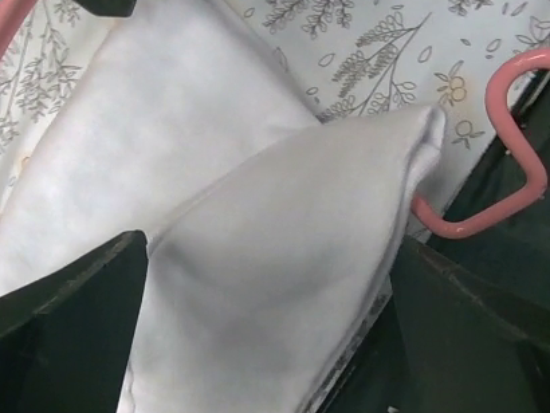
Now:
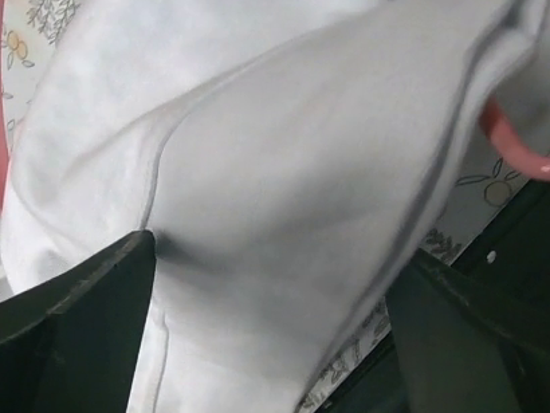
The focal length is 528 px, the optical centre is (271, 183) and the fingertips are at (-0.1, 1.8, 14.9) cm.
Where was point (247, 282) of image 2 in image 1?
[229, 356]
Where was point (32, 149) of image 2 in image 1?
[5, 268]
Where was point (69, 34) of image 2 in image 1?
[35, 160]
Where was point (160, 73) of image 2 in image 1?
[125, 190]
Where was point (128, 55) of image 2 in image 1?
[95, 177]
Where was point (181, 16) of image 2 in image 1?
[142, 141]
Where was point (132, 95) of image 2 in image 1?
[100, 211]
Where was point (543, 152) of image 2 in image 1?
[442, 216]
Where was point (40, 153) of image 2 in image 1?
[13, 271]
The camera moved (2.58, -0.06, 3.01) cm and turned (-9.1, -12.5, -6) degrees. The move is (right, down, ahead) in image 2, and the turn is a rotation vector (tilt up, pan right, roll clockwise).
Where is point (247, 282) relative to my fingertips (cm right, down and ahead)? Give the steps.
Match in image 1: (229, 356)
Lens distortion: small
Corrected for the turn = (229, 356) rotated by (9.1, 12.5, 6) degrees = (331, 268)
Shift in x = 331 - 247 = 84 px
Pixels from centre = 331 - 271 = 60 px
Depth = (focal length · move right - pixels from centre · move ahead) / shift = (528 · 2.58 - 60 · 3.01) / 84 = (1362.24 - 180.6) / 84 = 1181.64 / 84 = 14.1 cm
Right of the camera = (x - centre x) · depth / focal length = (247 - 271) · 14.1 / 528 = -0.6 cm
Down from the camera = (y - centre y) · depth / focal length = (282 - 183) · 14.1 / 528 = 2.6 cm
From the fingertips = (right, down, depth) - fingertips = (-0.6, 2.6, 14.1) - (-0.1, 1.8, 14.9) = (-0.5, 0.8, -0.8) cm
Between the fingers? yes
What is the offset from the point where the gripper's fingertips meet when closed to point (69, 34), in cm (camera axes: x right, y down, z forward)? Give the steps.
Match in image 1: (35, 160)
Lens distortion: small
Corrected for the turn = (35, 160) rotated by (9.1, 12.5, 6) degrees = (167, 61)
Shift in x = 167 - 69 = 98 px
Pixels from centre = 167 - 271 = -104 px
Depth = (focal length · move right - pixels from centre · move ahead) / shift = (528 · 2.58 - (-104) · 3.01) / 98 = (1362.24 - (-313.04)) / 98 = 1675.28 / 98 = 17.1 cm
Right of the camera = (x - centre x) · depth / focal length = (69 - 271) · 17.1 / 528 = -6.5 cm
Down from the camera = (y - centre y) · depth / focal length = (34 - 183) · 17.1 / 528 = -4.8 cm
From the fingertips = (right, down, depth) - fingertips = (-6.5, -4.8, 17.1) - (-0.1, 1.8, 14.9) = (-6.4, -6.6, 2.2) cm
Between the fingers? no
